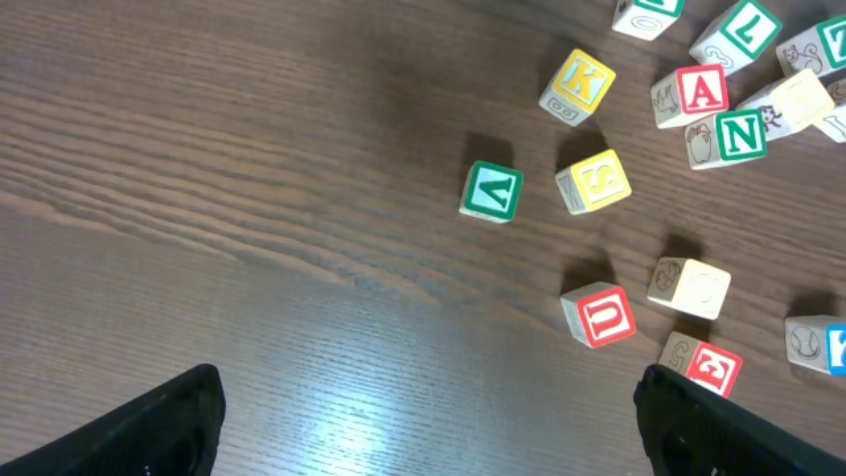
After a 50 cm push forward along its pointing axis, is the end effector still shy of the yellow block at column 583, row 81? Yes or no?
No.

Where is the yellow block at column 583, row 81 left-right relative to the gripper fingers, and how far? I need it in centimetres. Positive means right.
9.6

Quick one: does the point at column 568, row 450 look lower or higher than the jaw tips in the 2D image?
Lower.

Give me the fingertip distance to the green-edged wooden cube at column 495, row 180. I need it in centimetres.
18.1

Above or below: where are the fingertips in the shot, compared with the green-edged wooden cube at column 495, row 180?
Below.

